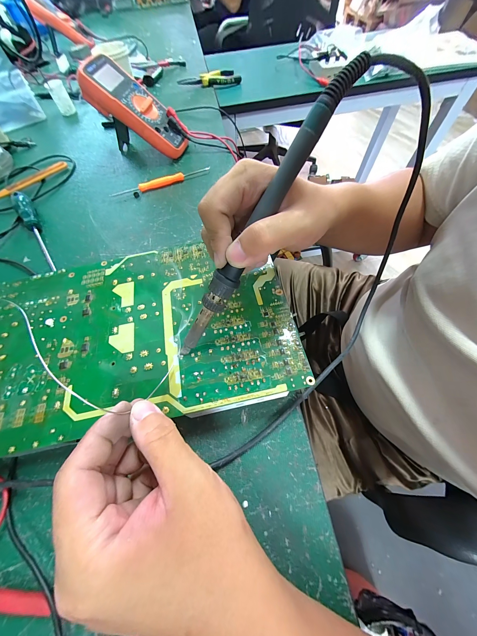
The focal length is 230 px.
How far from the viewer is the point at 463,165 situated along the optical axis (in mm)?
221

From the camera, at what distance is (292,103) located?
56.3 centimetres

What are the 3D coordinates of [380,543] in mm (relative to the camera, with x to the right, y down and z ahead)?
(466, 740, 746)

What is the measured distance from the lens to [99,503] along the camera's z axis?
0.11 metres

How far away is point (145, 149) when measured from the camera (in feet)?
1.48

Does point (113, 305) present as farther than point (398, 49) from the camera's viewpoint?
No

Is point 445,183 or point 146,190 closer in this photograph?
point 445,183

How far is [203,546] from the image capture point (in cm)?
10.6

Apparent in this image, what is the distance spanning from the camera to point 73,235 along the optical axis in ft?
1.17

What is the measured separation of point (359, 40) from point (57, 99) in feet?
2.70

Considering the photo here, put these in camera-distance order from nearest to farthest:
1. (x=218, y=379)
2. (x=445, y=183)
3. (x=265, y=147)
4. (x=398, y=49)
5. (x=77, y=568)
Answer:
(x=77, y=568) → (x=218, y=379) → (x=445, y=183) → (x=398, y=49) → (x=265, y=147)

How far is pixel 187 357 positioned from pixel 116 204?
1.069 ft

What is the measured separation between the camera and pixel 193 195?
381 millimetres

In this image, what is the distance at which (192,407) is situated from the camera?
0.20 metres

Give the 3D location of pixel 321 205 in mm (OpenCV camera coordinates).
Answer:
(62, -84, 169)

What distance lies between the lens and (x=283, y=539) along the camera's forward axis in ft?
0.59

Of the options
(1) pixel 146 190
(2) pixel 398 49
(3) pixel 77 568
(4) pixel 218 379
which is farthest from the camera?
(2) pixel 398 49

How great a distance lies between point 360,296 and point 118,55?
72.9cm

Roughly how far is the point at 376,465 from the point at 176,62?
1.08 metres

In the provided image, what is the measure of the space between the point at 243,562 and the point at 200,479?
1.58 inches

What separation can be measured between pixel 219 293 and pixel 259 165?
94 millimetres

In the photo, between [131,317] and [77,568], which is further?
[131,317]

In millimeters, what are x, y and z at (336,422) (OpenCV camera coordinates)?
(168, 181, 391)
